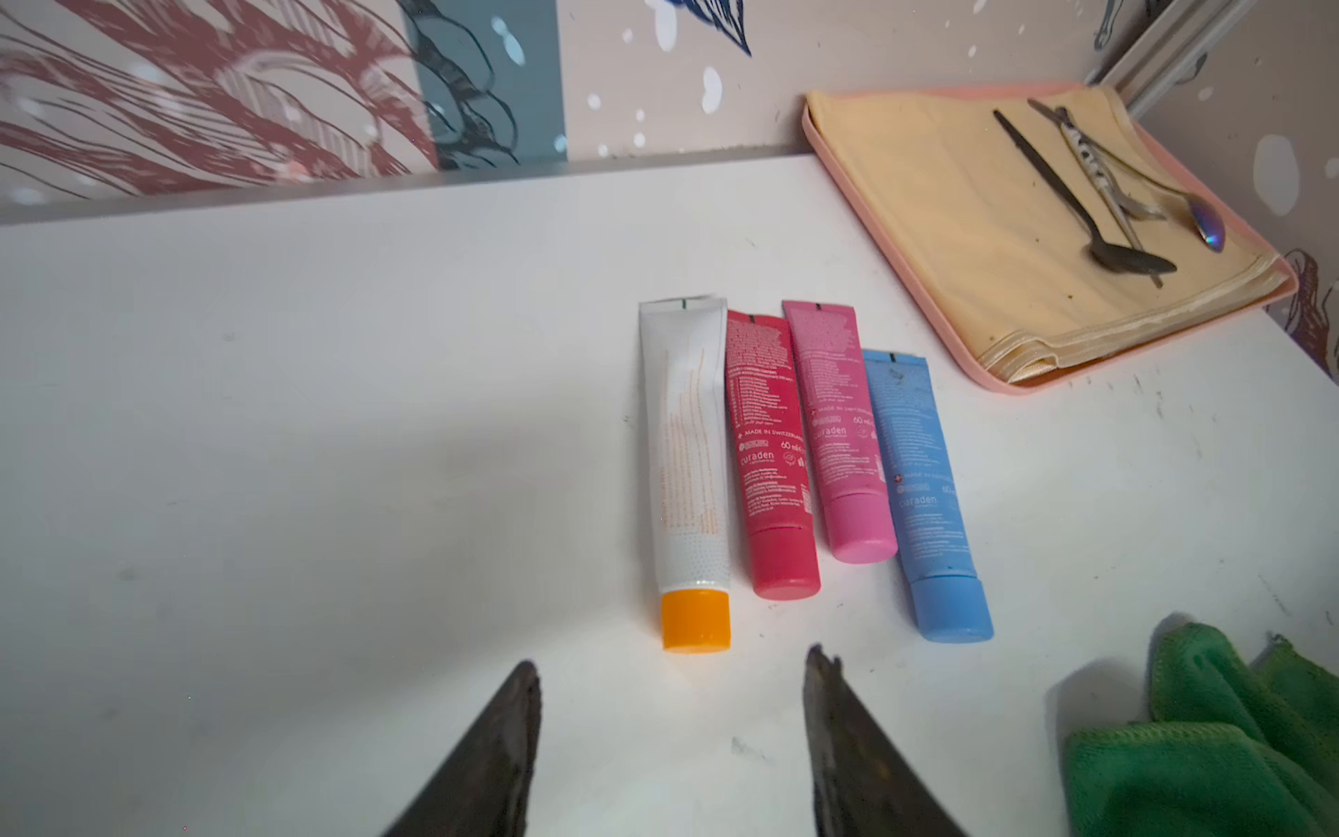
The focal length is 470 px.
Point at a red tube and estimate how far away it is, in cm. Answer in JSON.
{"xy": [773, 464], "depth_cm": 21.8}
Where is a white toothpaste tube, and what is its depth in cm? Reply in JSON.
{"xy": [687, 450], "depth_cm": 21.5}
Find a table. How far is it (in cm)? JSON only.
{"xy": [291, 434], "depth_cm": 20.9}
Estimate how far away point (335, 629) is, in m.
0.181
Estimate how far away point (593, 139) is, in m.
0.337
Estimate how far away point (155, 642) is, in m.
0.169
